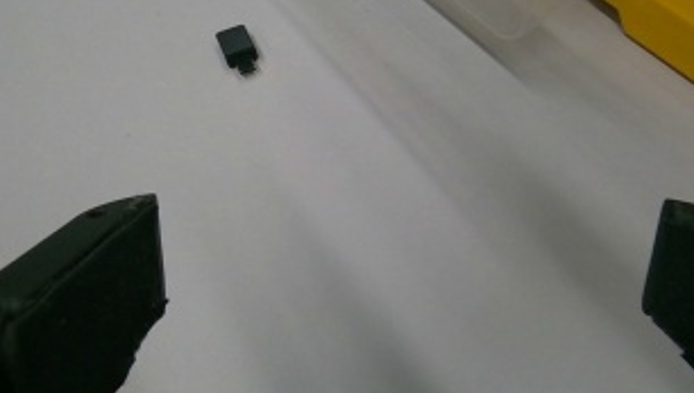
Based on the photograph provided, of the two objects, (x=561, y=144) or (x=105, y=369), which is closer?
(x=105, y=369)

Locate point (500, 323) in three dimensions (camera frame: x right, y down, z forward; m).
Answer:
(0.052, 0.043, 0.168)

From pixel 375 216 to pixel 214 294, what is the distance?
0.212 ft

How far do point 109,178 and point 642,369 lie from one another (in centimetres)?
20.6

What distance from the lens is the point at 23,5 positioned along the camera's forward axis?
0.251 m

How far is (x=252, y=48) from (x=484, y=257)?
0.444 ft

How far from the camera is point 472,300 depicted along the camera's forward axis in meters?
0.172

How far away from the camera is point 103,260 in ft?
0.233

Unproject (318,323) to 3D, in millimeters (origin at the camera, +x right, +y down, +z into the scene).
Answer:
(-10, 43, 171)

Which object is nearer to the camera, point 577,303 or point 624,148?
point 577,303

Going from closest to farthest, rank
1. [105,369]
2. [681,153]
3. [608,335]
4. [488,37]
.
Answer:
[105,369]
[608,335]
[681,153]
[488,37]

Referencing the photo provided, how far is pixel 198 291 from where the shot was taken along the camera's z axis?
0.583ft

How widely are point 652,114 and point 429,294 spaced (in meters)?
0.125

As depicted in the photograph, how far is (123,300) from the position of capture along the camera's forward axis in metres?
0.076

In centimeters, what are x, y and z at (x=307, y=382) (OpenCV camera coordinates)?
(-1.3, 6.0, 16.2)

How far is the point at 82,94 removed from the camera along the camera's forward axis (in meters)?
0.222

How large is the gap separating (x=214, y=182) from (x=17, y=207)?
7.9 cm

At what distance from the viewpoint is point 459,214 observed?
0.187 metres

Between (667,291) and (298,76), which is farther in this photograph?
(298,76)

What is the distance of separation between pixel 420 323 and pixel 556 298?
48mm

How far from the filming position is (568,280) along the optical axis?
0.173 meters

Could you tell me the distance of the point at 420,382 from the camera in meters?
0.160

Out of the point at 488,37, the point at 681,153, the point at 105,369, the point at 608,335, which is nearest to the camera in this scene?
the point at 105,369
